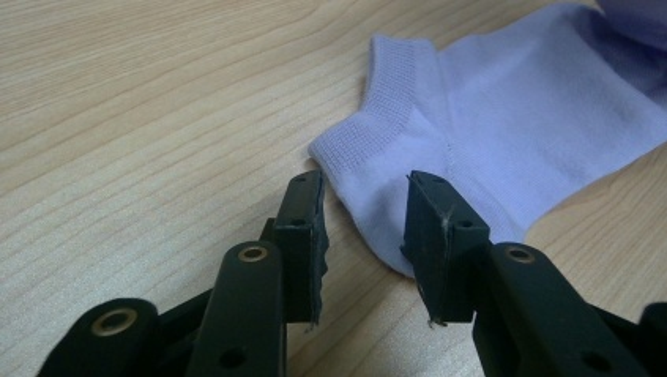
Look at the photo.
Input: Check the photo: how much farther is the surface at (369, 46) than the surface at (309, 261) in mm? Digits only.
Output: 80
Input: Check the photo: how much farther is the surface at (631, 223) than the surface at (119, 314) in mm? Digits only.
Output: 76
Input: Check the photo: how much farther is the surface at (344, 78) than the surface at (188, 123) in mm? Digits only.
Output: 21
